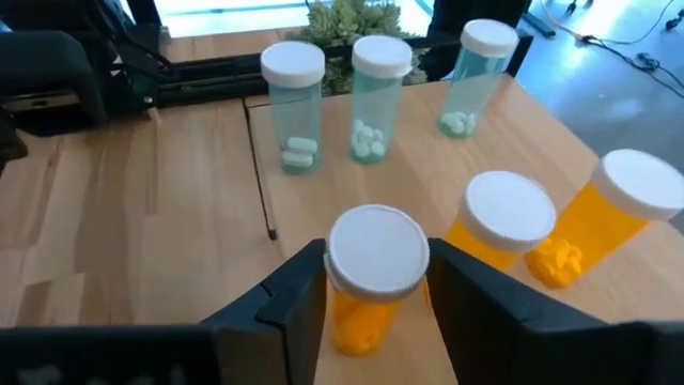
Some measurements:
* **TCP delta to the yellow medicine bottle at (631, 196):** right: 3.1 in, up: 0.6 in and forward: 0.3 in
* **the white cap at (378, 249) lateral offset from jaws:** left: 0.1 in
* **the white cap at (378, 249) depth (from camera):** 3.5 in
